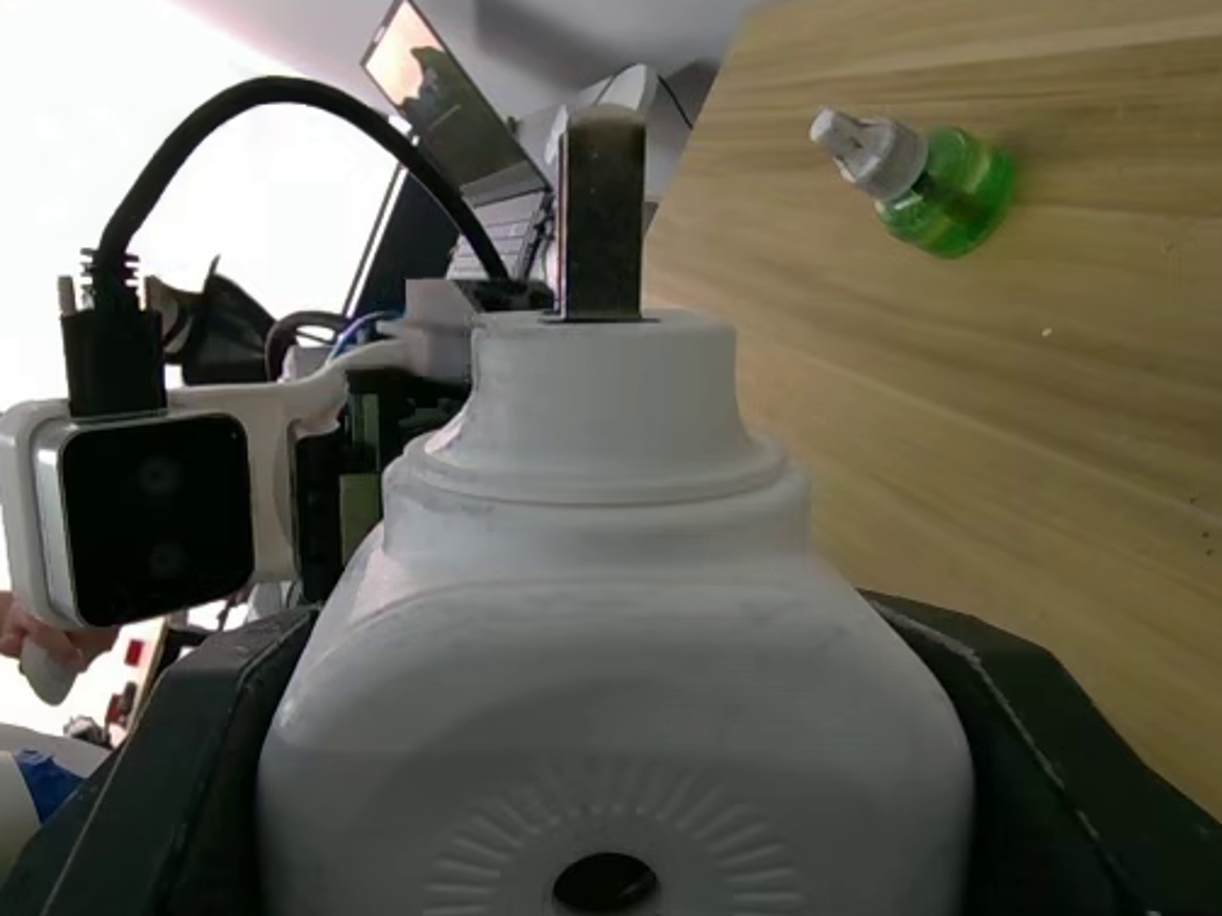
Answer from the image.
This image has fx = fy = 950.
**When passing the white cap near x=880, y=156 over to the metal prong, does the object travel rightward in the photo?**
no

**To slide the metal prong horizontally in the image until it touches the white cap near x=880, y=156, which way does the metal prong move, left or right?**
right

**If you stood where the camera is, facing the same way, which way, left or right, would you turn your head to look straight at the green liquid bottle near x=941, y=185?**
right

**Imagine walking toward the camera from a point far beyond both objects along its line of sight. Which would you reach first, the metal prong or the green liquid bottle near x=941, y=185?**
the green liquid bottle

